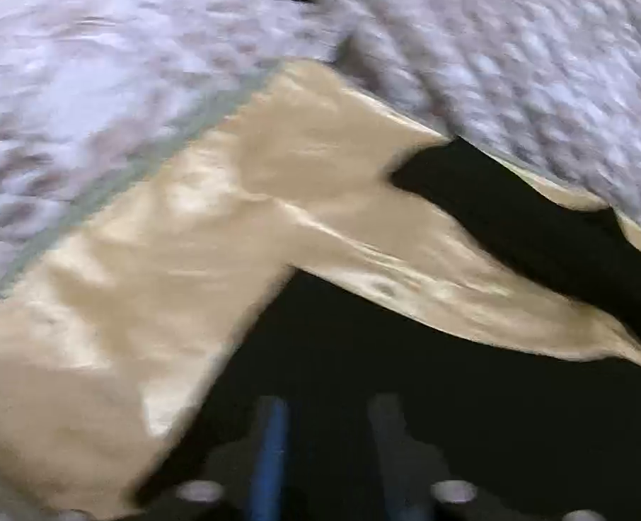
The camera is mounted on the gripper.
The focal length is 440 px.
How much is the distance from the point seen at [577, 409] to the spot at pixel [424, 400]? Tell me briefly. ~95 mm
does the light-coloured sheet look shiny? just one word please yes
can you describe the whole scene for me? a shiny cream sheet with a greyish-green edge is spread over a soft, textured pale grey-lavender blanket. two black pieces that look like cloth lie on the sheet, one of them much bigger than the other. dark gripper parts with a blue strip show at the bottom, and the picture is a bit blurry.
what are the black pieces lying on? the black pieces are lying on a shiny cream sheet.
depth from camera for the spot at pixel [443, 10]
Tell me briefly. Around 433 mm.
